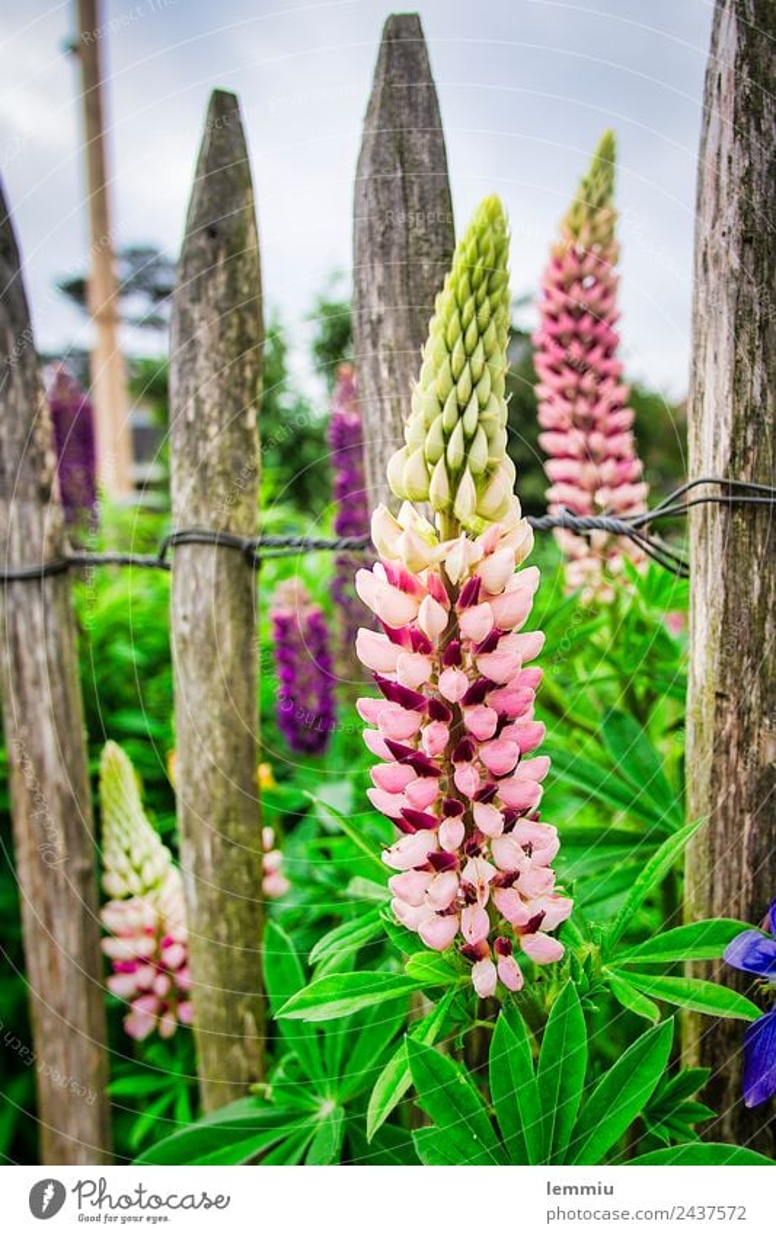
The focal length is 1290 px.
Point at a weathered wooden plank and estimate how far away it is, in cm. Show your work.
Location: (222, 601)
Edges: (214, 98), (222, 1103)
Size in the image = sqrt((222 - 214)^2 + (1103 - 98)^2) = 1005 px
Real size ≈ 60.3 cm
Distance = focal length * real size / size in the image = 1290 * 60.3 / 1005 = 77.4 cm
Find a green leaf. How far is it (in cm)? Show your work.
Location: (561, 1073)
Edges: (553, 1163), (569, 981)
Size in the image = sqrt((569 - 553)^2 + (1163 - 981)^2) = 183 px
Real size ≈ 8.1 cm
Distance = focal length * real size / size in the image = 1290 * 8.1 / 183 = 57.1 cm
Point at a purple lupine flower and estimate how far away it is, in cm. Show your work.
Location: (347, 509)
Edges: (344, 363), (350, 675)
Size in the image = sqrt((350 - 344)^2 + (675 - 363)^2) = 312 px
Real size ≈ 22.9 cm
Distance = focal length * real size / size in the image = 1290 * 22.9 / 312 = 94.7 cm
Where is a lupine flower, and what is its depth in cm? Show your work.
Location: (462, 659)
Edges: (479, 210), (479, 991)
Size in the image = 991 - 210 = 781 px
Real size ≈ 32.7 cm
Distance = focal length * real size / size in the image = 1290 * 32.7 / 781 = 54.0 cm
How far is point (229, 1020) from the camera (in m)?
0.80
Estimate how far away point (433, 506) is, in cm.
54.7
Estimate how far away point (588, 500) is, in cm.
85.8
